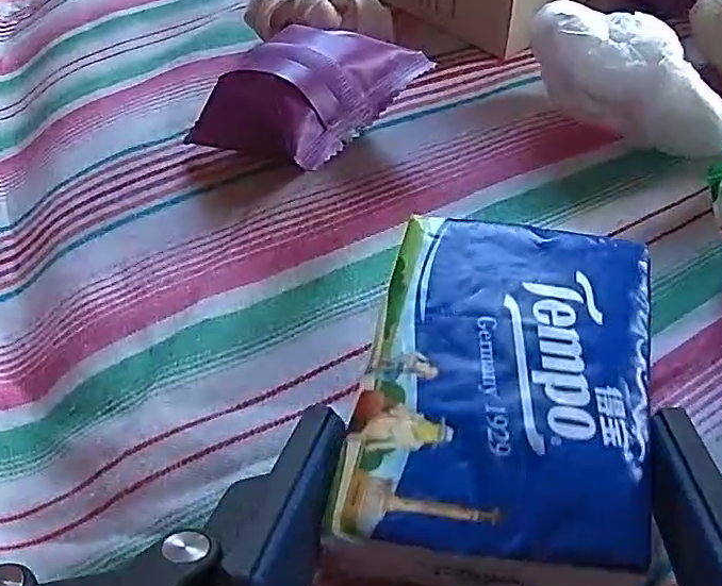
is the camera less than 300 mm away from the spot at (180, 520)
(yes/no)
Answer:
yes
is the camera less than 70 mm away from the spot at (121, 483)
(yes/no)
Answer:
no
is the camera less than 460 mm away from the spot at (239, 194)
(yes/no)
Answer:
yes
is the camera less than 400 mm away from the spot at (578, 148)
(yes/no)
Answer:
yes
